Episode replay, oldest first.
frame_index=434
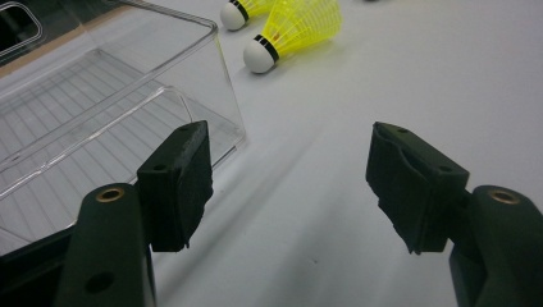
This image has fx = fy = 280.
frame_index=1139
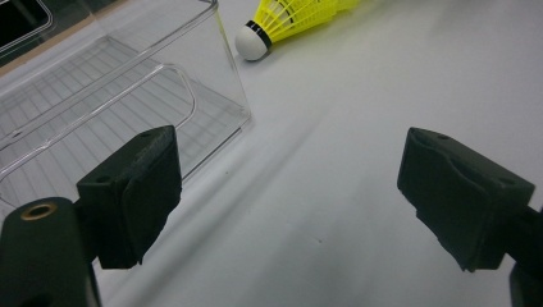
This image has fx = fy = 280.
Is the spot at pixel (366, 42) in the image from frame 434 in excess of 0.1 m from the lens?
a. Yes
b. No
a

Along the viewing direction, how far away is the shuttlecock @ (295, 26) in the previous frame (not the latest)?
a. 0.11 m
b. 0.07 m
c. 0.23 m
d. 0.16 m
c

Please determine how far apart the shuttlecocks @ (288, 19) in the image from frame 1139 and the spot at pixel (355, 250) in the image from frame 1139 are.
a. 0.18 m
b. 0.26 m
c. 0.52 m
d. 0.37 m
a

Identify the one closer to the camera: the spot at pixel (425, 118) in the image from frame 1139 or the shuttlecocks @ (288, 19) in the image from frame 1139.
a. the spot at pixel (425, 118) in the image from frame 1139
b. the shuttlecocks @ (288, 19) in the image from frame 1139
a

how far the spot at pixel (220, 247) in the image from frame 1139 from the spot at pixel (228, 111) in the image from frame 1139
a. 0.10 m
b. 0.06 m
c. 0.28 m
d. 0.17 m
a

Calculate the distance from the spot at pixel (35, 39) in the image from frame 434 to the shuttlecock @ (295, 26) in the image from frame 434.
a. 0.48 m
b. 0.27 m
b

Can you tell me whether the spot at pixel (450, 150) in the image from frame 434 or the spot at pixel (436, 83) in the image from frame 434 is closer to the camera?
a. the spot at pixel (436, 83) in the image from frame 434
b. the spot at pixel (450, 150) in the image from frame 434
b

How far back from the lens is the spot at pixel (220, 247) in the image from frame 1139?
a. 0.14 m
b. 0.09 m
a

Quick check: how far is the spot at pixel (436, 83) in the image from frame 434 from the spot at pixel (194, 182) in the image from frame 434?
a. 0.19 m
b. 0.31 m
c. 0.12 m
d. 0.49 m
a

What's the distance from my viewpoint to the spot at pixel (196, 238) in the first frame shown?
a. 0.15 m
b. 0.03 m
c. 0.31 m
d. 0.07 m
a

